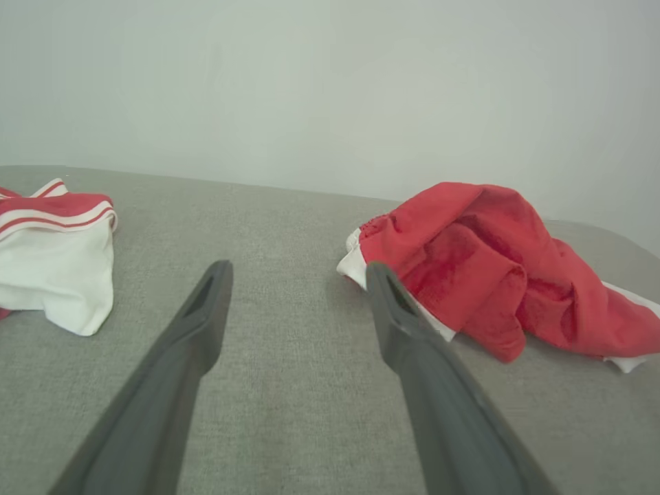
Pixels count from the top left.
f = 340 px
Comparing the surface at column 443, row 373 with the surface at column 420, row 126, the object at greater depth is the surface at column 420, row 126.
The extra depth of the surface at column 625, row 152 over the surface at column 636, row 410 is 53.1 cm.
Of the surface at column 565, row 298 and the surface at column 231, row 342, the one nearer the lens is the surface at column 231, row 342.
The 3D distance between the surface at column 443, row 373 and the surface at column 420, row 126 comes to 65.4 cm.
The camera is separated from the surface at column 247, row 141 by 59.5 cm.
